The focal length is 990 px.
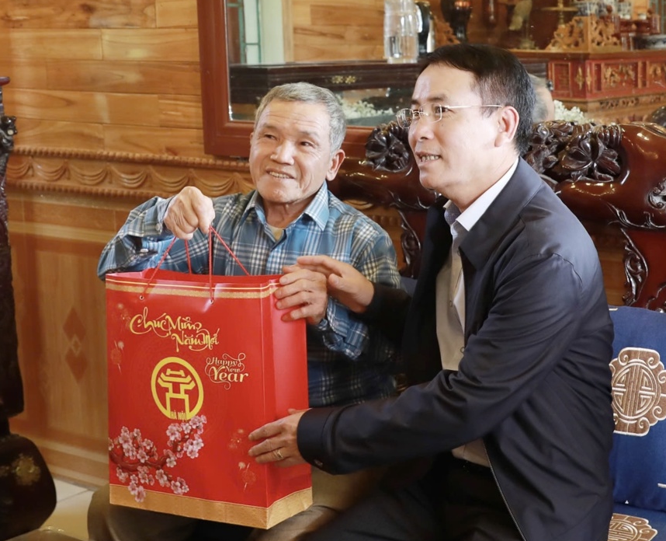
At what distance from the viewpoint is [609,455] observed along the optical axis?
1.92 metres

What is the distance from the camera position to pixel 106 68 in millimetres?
3090

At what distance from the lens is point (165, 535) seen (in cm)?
209

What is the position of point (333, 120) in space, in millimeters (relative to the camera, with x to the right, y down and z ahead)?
(1, -328, 2157)

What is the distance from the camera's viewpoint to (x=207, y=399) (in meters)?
1.81

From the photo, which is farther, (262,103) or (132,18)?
(132,18)

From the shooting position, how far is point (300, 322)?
1.84 metres

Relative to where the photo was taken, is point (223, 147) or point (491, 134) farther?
point (223, 147)

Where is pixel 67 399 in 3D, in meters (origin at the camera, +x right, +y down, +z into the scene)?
(-0.92, 0.45, 3.45)

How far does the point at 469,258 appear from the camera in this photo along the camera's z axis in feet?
5.76

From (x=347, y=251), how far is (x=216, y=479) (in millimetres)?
571

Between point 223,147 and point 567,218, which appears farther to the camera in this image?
point 223,147

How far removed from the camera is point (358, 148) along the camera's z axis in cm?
256

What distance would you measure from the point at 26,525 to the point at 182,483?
4.04 ft

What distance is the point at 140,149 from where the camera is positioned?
307 centimetres

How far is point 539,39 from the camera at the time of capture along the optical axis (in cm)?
247

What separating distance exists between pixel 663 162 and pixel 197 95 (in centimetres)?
142

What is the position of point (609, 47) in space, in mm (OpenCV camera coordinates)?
(668, -537, 2386)

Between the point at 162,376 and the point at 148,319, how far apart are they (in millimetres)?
110

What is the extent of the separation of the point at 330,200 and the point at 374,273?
21 cm

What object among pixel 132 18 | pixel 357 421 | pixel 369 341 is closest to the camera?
pixel 357 421

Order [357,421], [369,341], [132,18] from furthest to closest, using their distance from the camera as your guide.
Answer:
[132,18], [369,341], [357,421]

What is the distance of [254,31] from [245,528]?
4.70ft
